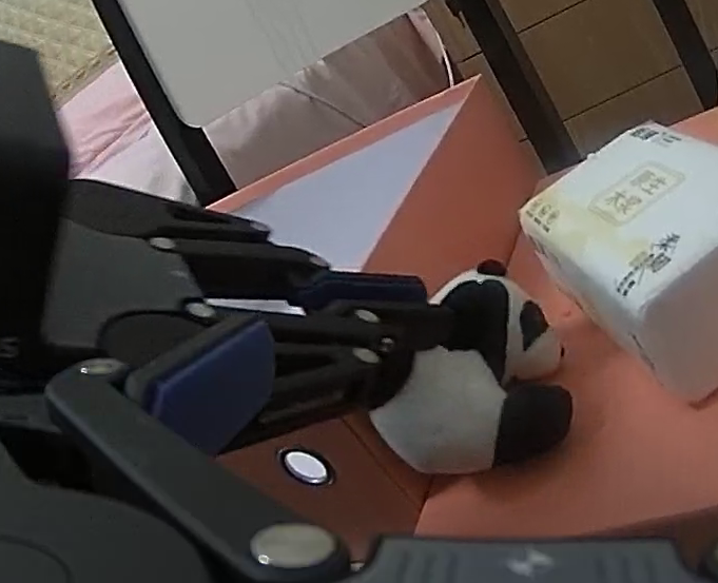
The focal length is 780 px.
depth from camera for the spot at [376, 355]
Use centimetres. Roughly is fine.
Approximately 25 centimetres.
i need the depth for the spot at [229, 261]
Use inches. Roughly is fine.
11 inches, roughly.
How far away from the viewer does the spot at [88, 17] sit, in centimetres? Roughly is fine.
It's roughly 153 centimetres from the lens.
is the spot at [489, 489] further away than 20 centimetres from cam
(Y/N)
Y.
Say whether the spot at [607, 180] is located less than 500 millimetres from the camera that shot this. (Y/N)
Y.
